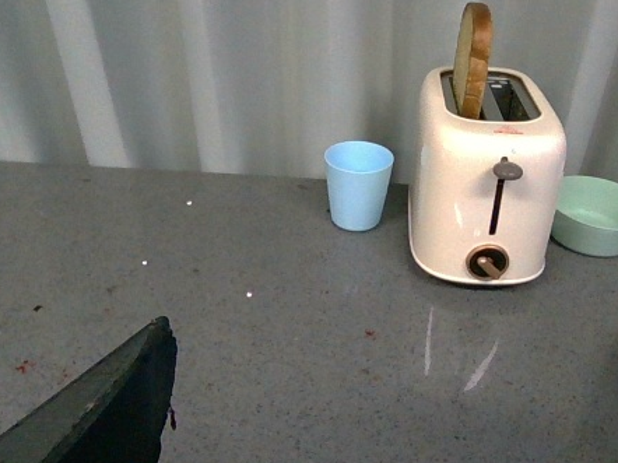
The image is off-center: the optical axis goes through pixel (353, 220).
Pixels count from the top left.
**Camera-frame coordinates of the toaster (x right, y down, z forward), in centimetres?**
11.6, -4.2, 48.0

